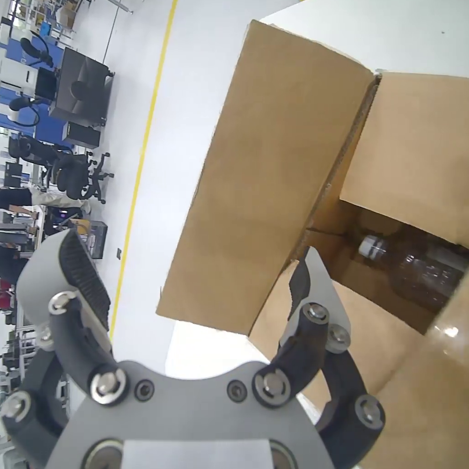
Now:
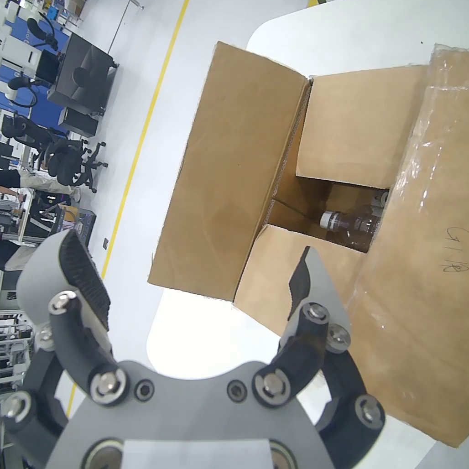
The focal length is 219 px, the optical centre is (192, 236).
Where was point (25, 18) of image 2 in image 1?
[18, 38]
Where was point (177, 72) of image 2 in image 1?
[173, 75]
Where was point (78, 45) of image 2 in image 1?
[73, 59]
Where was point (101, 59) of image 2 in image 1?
[97, 69]
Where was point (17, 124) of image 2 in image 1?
[22, 145]
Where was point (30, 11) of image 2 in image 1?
[22, 31]
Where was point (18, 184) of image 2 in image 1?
[30, 202]
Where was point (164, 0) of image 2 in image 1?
[152, 2]
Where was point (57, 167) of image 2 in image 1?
[65, 182]
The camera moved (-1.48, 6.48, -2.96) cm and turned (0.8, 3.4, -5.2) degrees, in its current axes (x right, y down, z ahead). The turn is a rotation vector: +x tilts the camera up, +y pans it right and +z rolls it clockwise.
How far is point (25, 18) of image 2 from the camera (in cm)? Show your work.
Match in image 1: (18, 38)
Lens distortion: too large to triangulate
Estimated depth ≈ 238.0 cm
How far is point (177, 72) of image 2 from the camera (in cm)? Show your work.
Match in image 1: (173, 75)
Lens distortion: too large to triangulate
Estimated depth ≈ 186.5 cm
